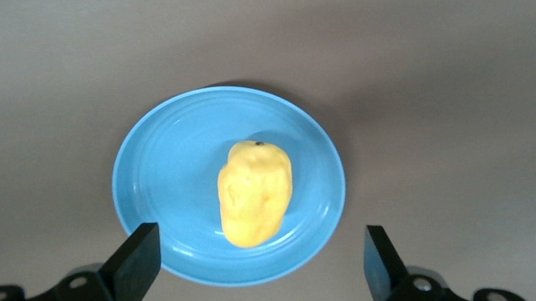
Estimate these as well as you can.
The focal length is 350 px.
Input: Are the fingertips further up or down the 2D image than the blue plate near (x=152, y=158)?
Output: Down.
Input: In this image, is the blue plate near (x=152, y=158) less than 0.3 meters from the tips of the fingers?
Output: Yes.
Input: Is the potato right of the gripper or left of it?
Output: Left.
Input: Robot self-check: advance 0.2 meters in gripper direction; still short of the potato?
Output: No.
